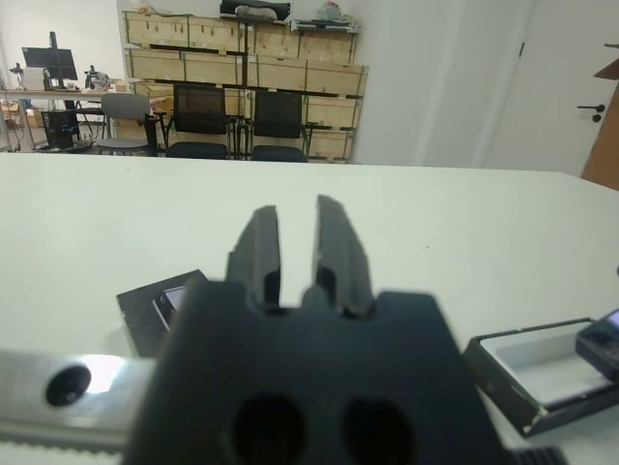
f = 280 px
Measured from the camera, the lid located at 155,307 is 7.5 inches away.
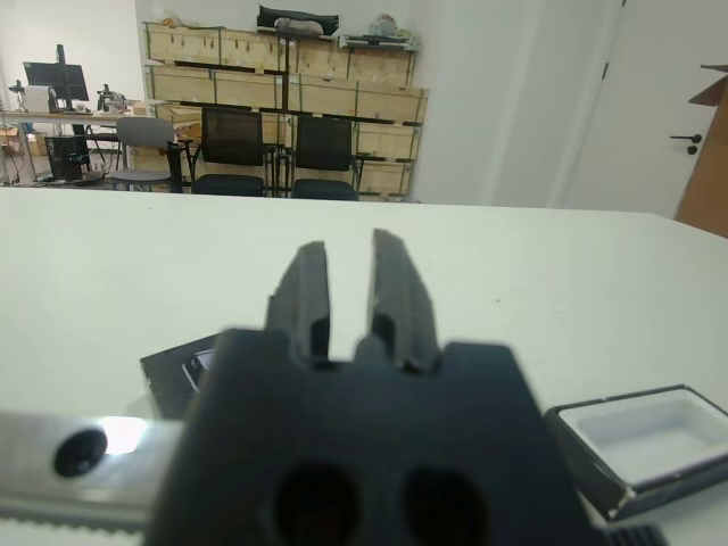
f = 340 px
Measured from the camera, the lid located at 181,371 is 7.6 inches away.
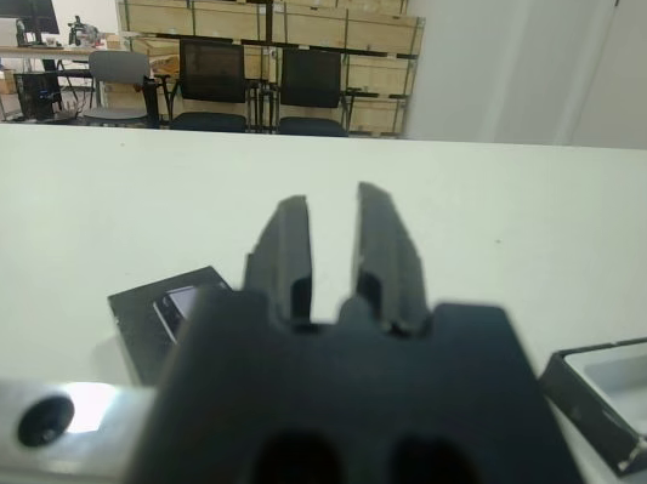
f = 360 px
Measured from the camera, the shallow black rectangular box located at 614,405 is 6.2 inches away.
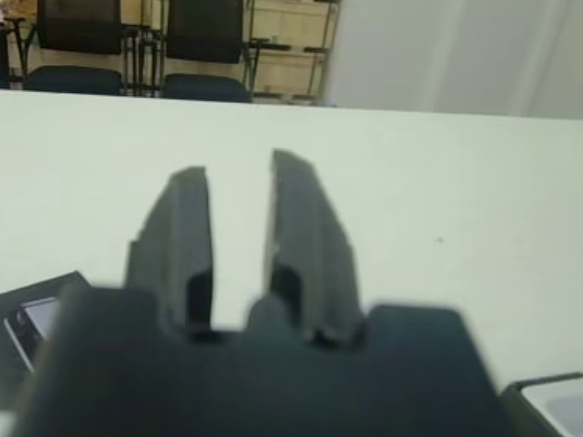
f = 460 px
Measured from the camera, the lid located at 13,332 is 7.0 inches away.
